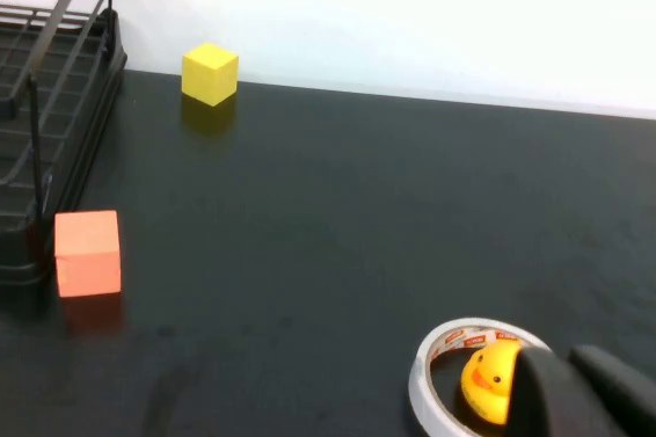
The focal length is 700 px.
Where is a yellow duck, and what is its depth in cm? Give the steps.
Location: (488, 379)
Edge pixels: (479, 417), (497, 338)
Span in the image = √((497 - 479)² + (417 - 338)²) = 81 px
Physical span ≈ 4.5 cm
Depth = focal length × physical span / span in the image = 700 × 4.5 / 81 = 38.9 cm
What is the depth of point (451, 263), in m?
0.490
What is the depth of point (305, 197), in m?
0.523
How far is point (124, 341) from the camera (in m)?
0.405
